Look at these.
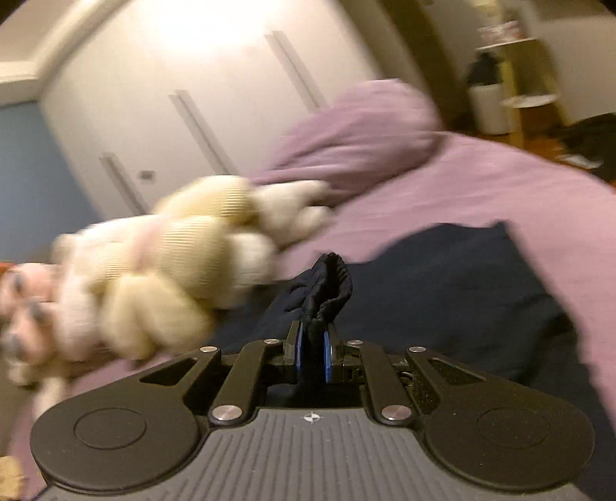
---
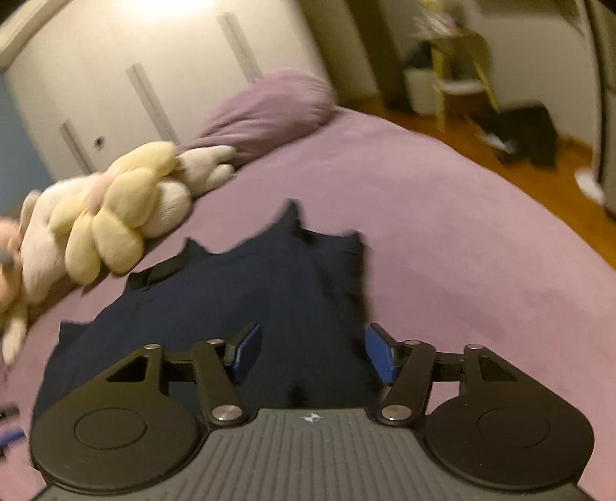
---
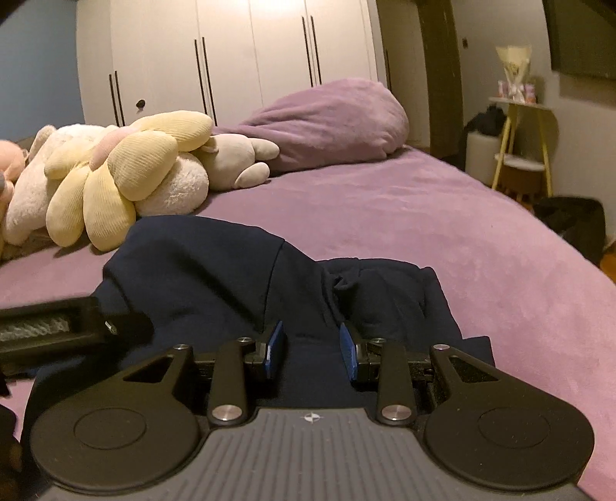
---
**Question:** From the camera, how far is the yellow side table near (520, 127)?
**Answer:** 1.53 m

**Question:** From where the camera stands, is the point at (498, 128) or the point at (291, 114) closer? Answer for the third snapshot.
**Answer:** The point at (291, 114)

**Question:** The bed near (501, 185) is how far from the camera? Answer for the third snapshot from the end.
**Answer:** 0.40 m

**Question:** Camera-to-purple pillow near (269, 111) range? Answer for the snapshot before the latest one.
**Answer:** 0.79 m

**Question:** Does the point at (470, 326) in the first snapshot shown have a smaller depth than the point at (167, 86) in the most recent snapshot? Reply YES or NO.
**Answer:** YES

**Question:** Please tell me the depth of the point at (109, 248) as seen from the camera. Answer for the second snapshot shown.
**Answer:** 0.61 m

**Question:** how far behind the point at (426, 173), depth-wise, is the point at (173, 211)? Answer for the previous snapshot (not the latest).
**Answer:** 0.26 m

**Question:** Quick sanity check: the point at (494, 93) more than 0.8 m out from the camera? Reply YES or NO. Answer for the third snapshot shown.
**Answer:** YES

